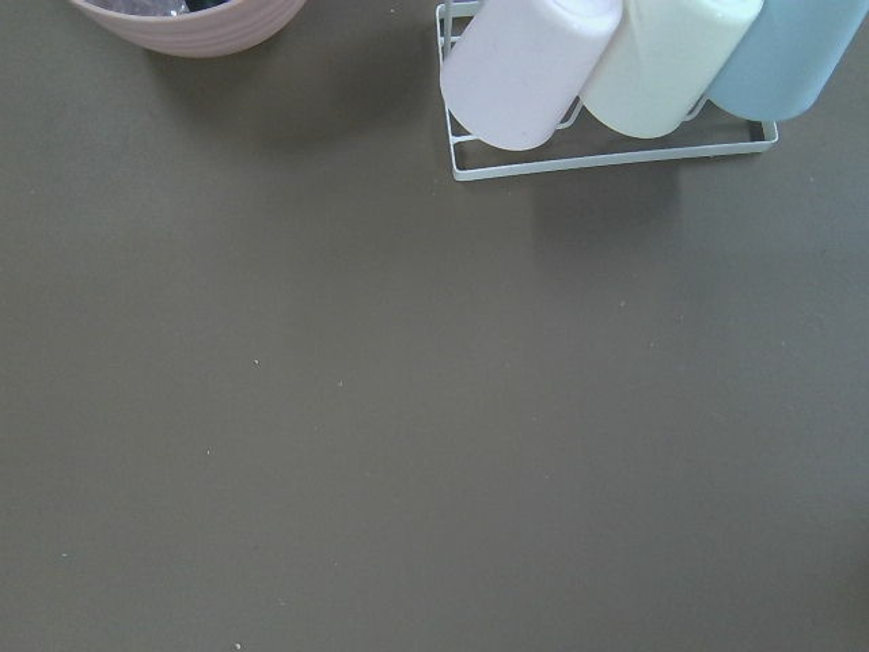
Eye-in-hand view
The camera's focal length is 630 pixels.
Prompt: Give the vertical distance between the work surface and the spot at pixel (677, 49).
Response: 14.0 centimetres

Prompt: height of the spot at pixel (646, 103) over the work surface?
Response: 10.8 centimetres

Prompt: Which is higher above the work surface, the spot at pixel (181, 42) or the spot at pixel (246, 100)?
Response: the spot at pixel (181, 42)

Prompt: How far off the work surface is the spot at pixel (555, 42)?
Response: 15.0 centimetres

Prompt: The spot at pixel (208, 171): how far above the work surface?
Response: 0.0 centimetres

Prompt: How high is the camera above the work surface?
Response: 42.0 centimetres

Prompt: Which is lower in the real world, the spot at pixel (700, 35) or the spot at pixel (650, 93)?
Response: the spot at pixel (650, 93)

